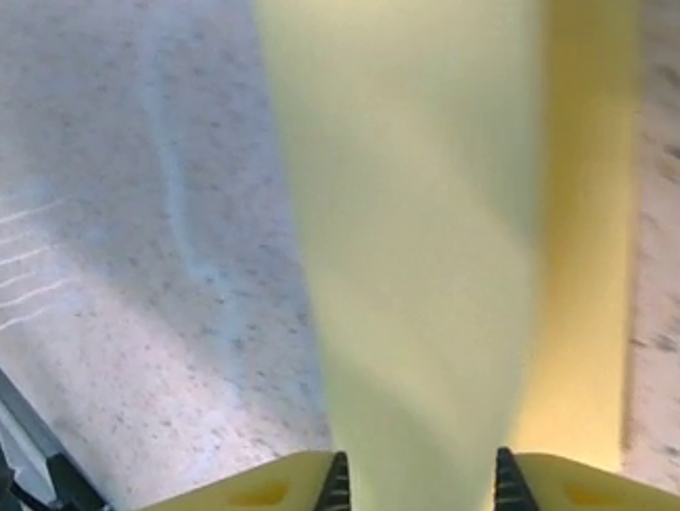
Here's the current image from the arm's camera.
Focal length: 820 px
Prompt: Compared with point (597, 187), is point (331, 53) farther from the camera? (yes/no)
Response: yes

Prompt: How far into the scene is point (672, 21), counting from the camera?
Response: 0.104 m

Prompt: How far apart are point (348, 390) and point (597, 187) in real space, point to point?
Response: 0.103 m

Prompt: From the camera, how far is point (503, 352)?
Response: 0.152 m

